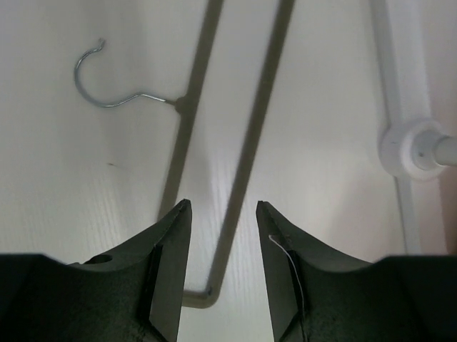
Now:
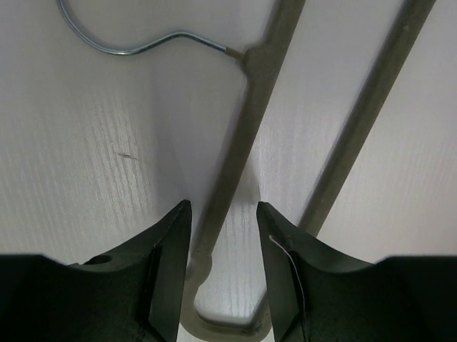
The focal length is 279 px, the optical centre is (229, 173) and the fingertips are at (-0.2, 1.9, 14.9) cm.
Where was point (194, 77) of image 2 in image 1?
[149, 116]
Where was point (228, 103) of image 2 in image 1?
[170, 130]
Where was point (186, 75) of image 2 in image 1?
[144, 116]
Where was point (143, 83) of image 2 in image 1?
[121, 122]
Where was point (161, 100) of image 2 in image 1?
[131, 130]
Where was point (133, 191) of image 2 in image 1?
[116, 187]
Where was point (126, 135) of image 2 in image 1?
[110, 152]
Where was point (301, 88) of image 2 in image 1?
[211, 119]
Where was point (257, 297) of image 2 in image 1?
[207, 267]
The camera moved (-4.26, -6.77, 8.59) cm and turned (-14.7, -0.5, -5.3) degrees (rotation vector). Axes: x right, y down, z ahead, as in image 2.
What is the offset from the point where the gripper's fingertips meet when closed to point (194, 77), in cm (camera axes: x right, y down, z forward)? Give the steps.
Match in image 1: (149, 116)
Lens distortion: small
Corrected for the turn = (149, 116) rotated by (14.7, 0.5, 5.3) degrees = (154, 28)
Parallax in y = 28 - 77 = -49 px
Pixels from centre = 28 - 173 = -145 px
Depth = (focal length * move down - pixels from centre * move ahead) / parallax = (279 * (-6.77) - (-145) * 8.59) / (-49) = (-1888.83 - (-1245.55)) / (-49) = -643.28 / (-49) = 13.1 cm
Right of the camera = (x - centre x) * depth / focal length = (194 - 229) * 13.1 / 279 = -1.6 cm
Down from the camera = (y - centre y) * depth / focal length = (77 - 173) * 13.1 / 279 = -4.5 cm
From the fingertips = (right, down, depth) - fingertips = (-1.6, -4.5, 13.1) - (-0.2, 1.9, 14.9) = (-1.4, -6.4, -1.8) cm
Between the fingers? no
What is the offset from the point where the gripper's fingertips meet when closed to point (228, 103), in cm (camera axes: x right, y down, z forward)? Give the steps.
Match in image 1: (170, 130)
Lens distortion: small
Corrected for the turn = (170, 130) rotated by (14.7, 0.5, 5.3) degrees = (176, 46)
Parallax in y = 46 - 103 = -57 px
Pixels from centre = 46 - 173 = -127 px
Depth = (focal length * move down - pixels from centre * move ahead) / parallax = (279 * (-6.77) - (-127) * 8.59) / (-57) = (-1888.83 - (-1090.93)) / (-57) = -797.9 / (-57) = 14.0 cm
Right of the camera = (x - centre x) * depth / focal length = (228 - 229) * 14.0 / 279 = -0.1 cm
Down from the camera = (y - centre y) * depth / focal length = (103 - 173) * 14.0 / 279 = -3.5 cm
From the fingertips = (right, down, depth) - fingertips = (-0.1, -3.5, 14.0) - (-0.2, 1.9, 14.9) = (0.1, -5.4, -0.9) cm
Between the fingers? no
